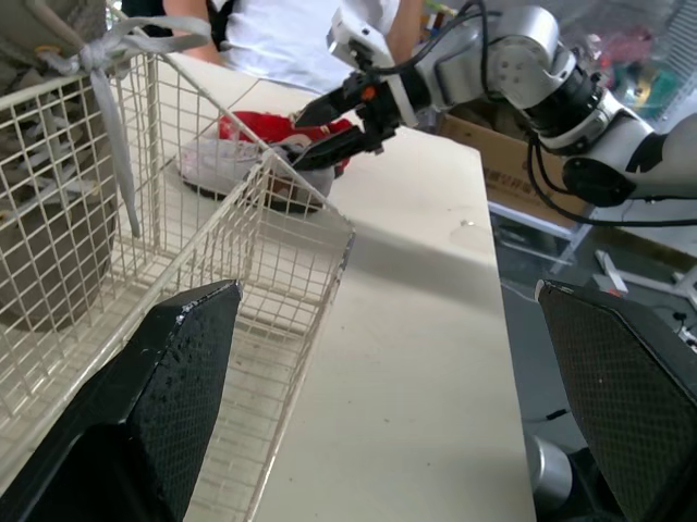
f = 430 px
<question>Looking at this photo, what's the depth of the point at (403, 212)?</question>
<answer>The depth of the point at (403, 212) is 493 millimetres.</answer>
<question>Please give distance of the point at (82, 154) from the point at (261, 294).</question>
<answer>The Euclidean distance from the point at (82, 154) to the point at (261, 294) measures 166 millimetres.</answer>
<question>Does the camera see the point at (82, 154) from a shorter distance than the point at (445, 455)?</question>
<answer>Yes</answer>
